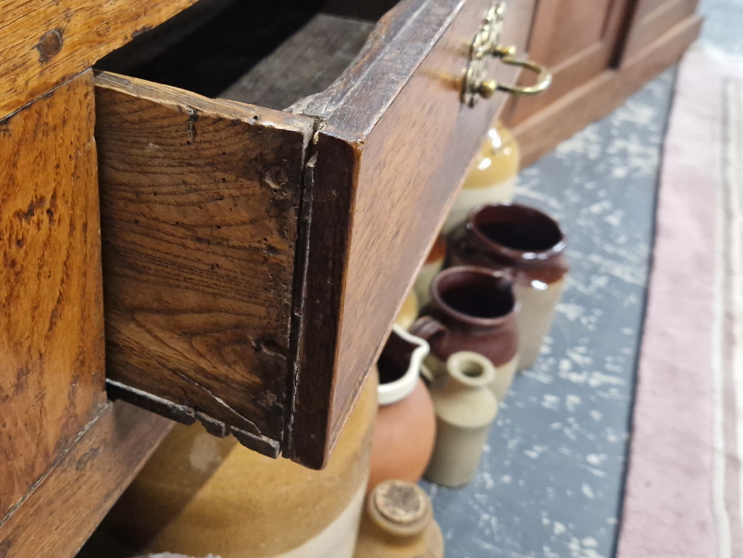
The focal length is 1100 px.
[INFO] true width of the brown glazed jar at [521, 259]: 16 centimetres
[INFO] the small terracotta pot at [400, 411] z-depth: 120 centimetres
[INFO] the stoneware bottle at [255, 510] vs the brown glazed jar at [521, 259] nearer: The stoneware bottle
